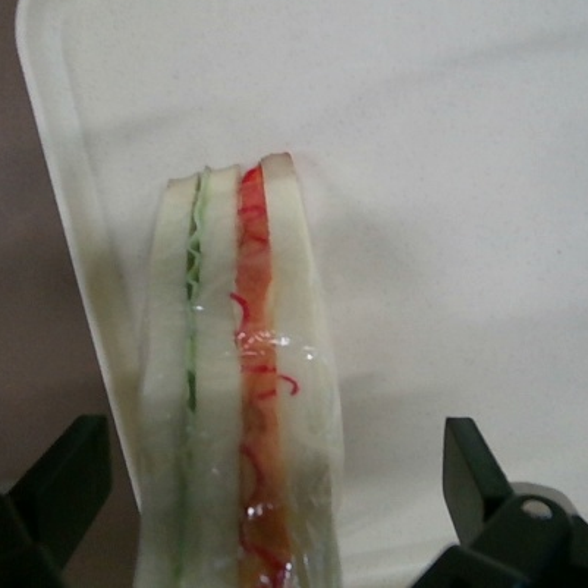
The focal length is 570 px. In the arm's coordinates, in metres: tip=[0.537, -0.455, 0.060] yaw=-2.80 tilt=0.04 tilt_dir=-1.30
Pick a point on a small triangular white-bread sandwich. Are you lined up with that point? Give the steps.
Small triangular white-bread sandwich: at (244, 370)
Going straight down, the gripper lands at: (281, 425)
Offset right in the picture ≈ -0.010 m
Offset up in the picture ≈ 0.019 m
Picture right, in the arm's axes = (cos(yaw), sin(yaw)) = (cos(-2.80), sin(-2.80)) = (-0.942, -0.335)
Picture up, in the arm's axes = (-sin(yaw), cos(yaw)) = (0.335, -0.942)
Move = offset right × picture right + offset up × picture up = -0.010 × (-0.942, -0.335) + 0.019 × (0.335, -0.942) = (0.016, -0.015) m
New position = tip + move = (0.537, -0.455) + (0.016, -0.015) = (0.553, -0.470) m
Distance to move = √(0.016² + (-0.015)²) = 0.022 m
Lined up (within 0.02 m)? 0.022 ≥ 0.02, so no
